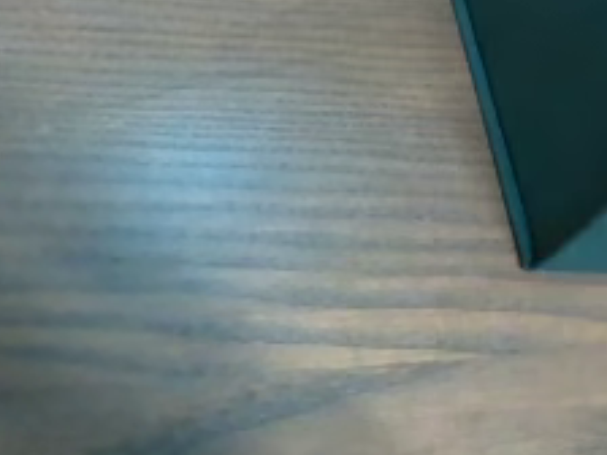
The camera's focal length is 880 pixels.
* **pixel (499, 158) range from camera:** 9.7in.
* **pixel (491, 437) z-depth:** 8.3in.
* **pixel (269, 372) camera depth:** 7.9in.
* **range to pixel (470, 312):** 8.8in.
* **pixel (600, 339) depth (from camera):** 9.1in.
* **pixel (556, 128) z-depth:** 8.8in.
